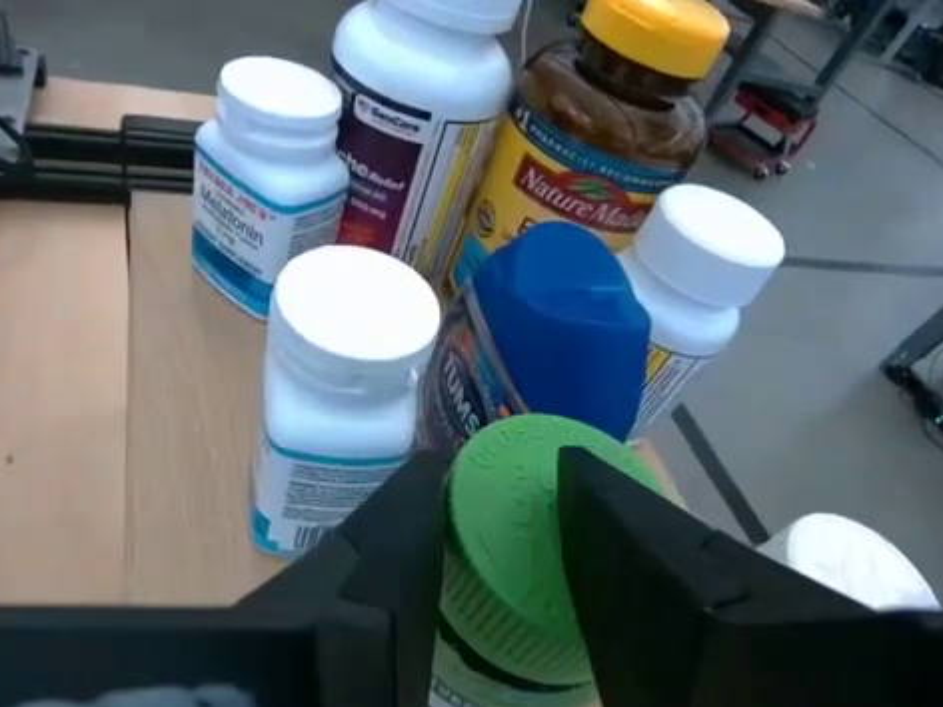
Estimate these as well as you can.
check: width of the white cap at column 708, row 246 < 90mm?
Yes
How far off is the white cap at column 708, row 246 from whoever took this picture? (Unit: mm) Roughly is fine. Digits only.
194
